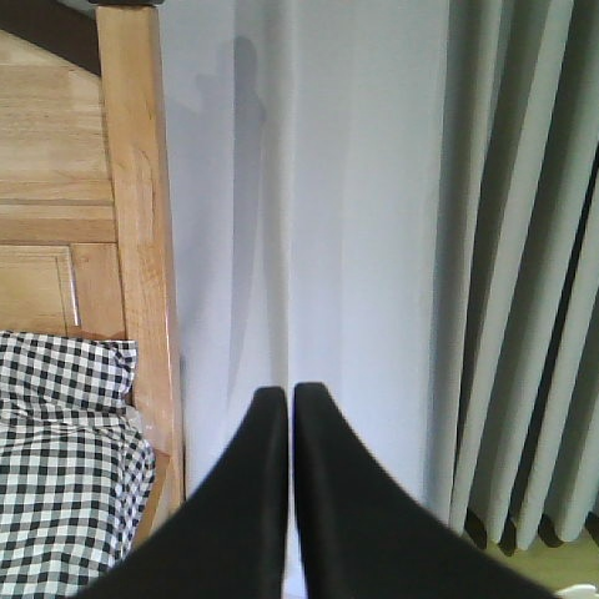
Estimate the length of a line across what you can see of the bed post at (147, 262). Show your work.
Actual span ≈ 7.0 cm
Opposite edges: (120, 265), (172, 261)
Apparent span = √((172 - 120)² + (265 - 261)²) = 52 px
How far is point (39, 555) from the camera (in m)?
0.619
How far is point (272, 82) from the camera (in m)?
0.842
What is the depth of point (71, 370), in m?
0.849
